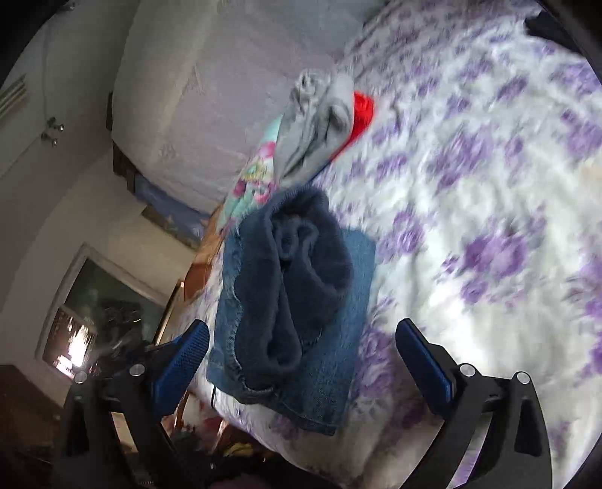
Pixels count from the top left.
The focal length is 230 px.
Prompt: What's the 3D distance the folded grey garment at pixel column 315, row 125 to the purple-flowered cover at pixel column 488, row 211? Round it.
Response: Estimated: 33 cm.

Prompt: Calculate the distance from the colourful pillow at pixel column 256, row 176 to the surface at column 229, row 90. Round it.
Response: It comes to 50 cm.

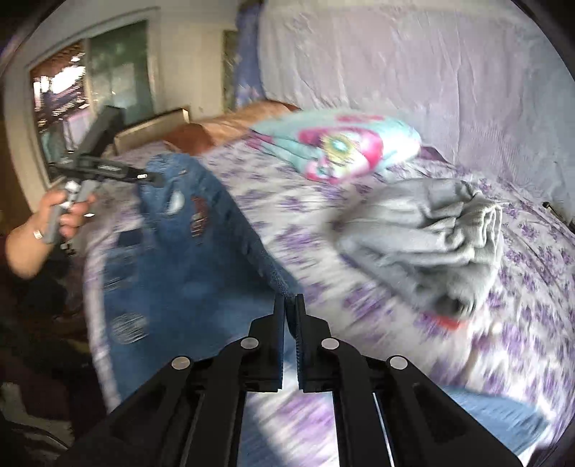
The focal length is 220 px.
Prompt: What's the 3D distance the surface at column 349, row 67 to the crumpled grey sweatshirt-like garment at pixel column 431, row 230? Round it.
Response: Estimated: 75 cm.

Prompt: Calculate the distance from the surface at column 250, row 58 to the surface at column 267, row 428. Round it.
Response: It comes to 164 cm.

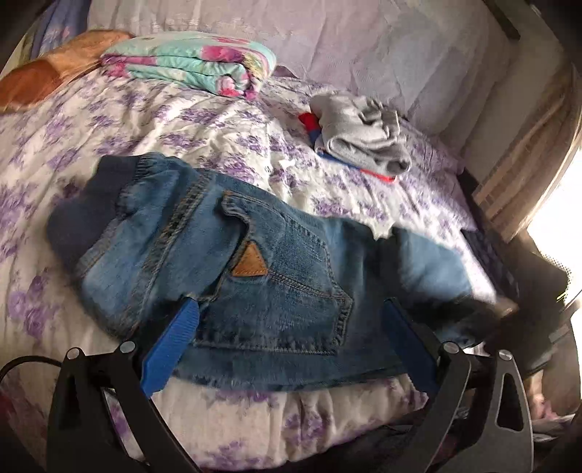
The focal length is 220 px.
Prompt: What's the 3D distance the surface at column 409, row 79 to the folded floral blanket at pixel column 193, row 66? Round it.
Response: Estimated: 79 cm.

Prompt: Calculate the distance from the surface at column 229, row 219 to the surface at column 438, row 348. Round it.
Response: It comes to 13 cm.

